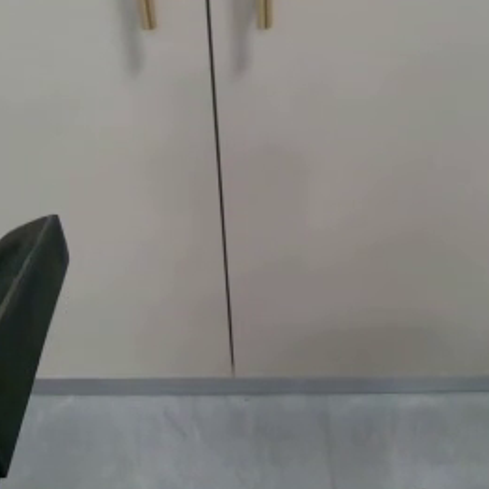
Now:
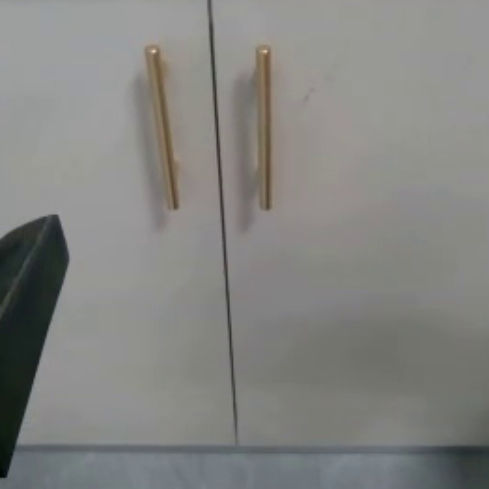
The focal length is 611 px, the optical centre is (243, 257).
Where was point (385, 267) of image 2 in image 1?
[408, 130]
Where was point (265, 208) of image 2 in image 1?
[264, 28]
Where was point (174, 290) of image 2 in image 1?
[155, 163]
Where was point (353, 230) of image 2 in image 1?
[371, 74]
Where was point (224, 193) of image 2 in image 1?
[213, 18]
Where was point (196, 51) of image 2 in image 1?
out of view
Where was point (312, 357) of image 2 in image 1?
[320, 259]
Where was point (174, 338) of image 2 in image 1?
[158, 233]
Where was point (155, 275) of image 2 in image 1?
[132, 142]
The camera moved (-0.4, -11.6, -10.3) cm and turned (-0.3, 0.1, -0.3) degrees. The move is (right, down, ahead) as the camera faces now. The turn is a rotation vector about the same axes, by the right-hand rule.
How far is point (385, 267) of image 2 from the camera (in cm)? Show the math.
In image 1: (408, 130)
Lens distortion: small
Corrected for the turn = (408, 130) rotated by (0.3, -0.1, 0.3) degrees = (408, 128)
Disparity in y = 128 - 267 = -139 px
Pixels from centre = 128 - 257 = -129 px
Depth = (focal length · move down - pixels from centre · move ahead) / disparity = (611 · (-11.6) - (-129) · (-10.3)) / (-139) = (-7087.6 - 1328.7) / (-139) = -8416.3 / (-139) = 60.5 cm
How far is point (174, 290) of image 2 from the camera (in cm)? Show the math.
In image 1: (155, 163)
Lens distortion: small
Corrected for the turn = (155, 163) rotated by (0.3, -0.1, 0.3) degrees = (154, 159)
Disparity in y = 159 - 290 = -131 px
Pixels from centre = 159 - 257 = -98 px
Depth = (focal length · move down - pixels from centre · move ahead) / disparity = (611 · (-11.6) - (-98) · (-10.3)) / (-131) = (-7087.6 - 1009.4) / (-131) = -8097 / (-131) = 61.8 cm
